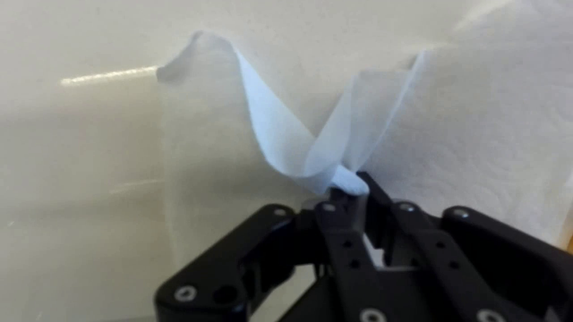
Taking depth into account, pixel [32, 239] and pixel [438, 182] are 23.4 centimeters apart.
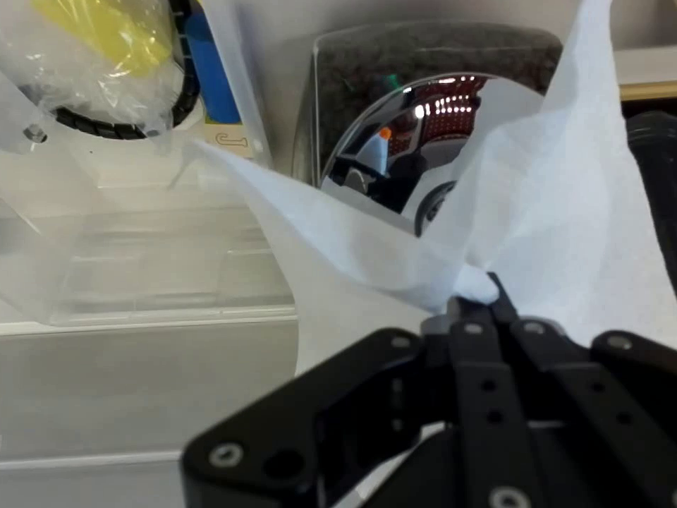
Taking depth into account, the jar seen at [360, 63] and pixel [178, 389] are 28.6 centimeters apart.
